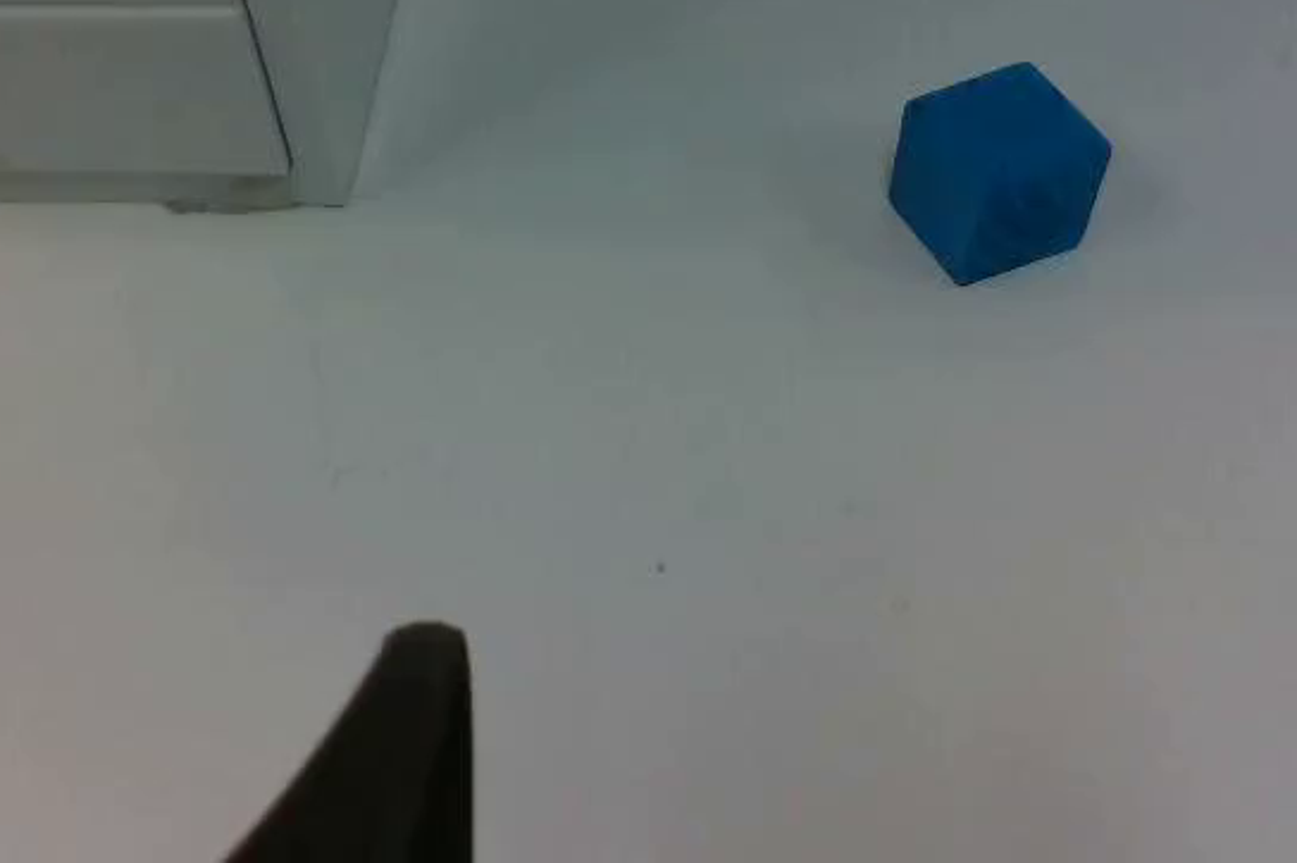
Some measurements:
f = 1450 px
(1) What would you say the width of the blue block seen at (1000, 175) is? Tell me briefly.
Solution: Probably around 7.8 centimetres.
